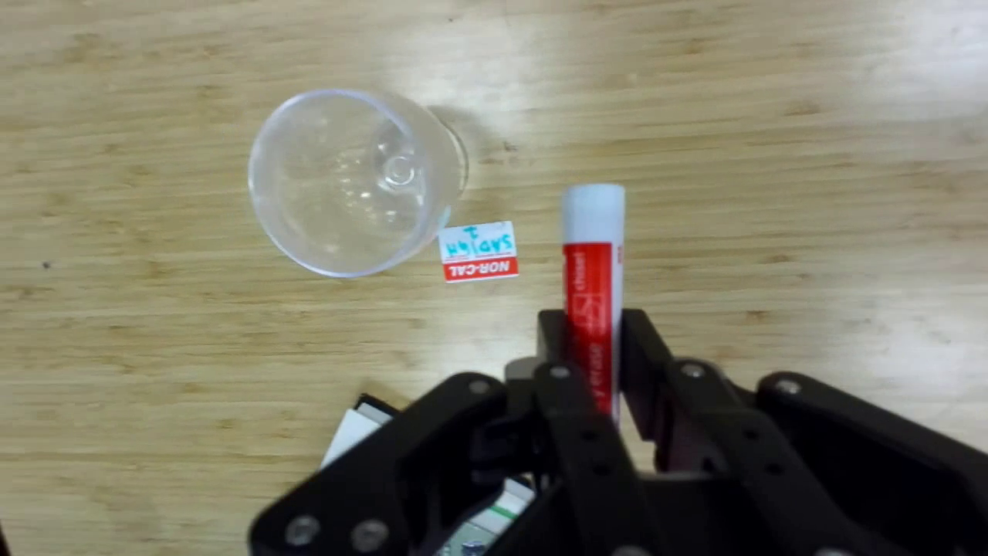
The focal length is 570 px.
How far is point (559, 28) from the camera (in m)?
0.336
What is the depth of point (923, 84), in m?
0.320
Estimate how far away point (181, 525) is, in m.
0.484
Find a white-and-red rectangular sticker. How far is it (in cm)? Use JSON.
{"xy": [479, 252], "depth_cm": 38.1}
